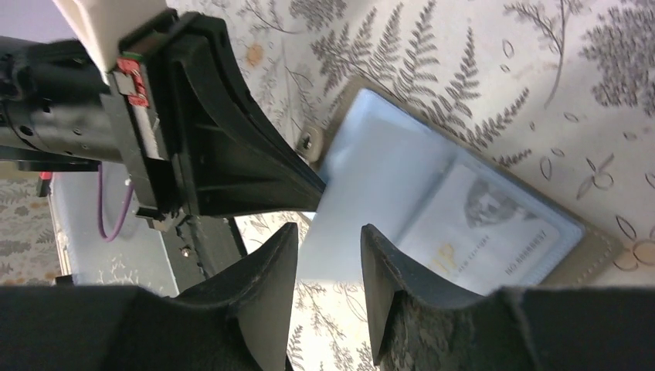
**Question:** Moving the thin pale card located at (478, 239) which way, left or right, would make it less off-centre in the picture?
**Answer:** left

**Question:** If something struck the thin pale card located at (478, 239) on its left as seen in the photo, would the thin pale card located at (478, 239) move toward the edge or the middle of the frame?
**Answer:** the edge

